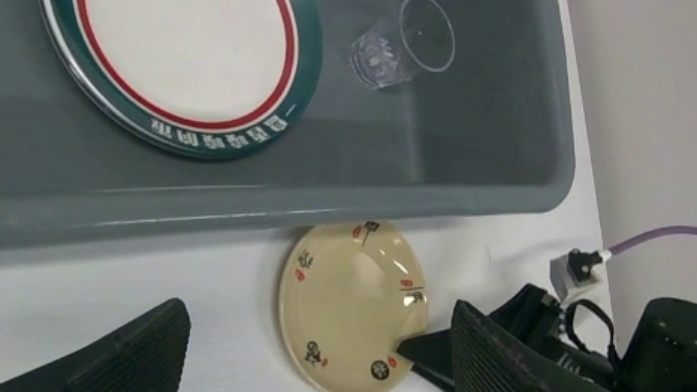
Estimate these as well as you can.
Looking at the gripper, is the cream plate located at (350, 285) off to its left or its right?
A) left
B) right
B) right
Going 10 inches along the direction the fingers point: short of the cup located at (410, 44) still?
A) Yes
B) No
A) Yes
How far in front of the tool tip does the patterned plate located at (178, 3) sit along the gripper's pointing direction, ignoring sideways offset?
A) 11.8 inches
B) 8.2 inches
C) 24.7 inches
D) 17.1 inches
A) 11.8 inches
How far apart sideways are the gripper tips and the cup located at (410, 44), and in what direction?
A) 2.5 inches to the left
B) 2.5 inches to the right
B) 2.5 inches to the right
State the lateral offset of the patterned plate located at (178, 3) with respect to the gripper tips.
A) 4.2 inches to the left
B) 4.2 inches to the right
A) 4.2 inches to the left
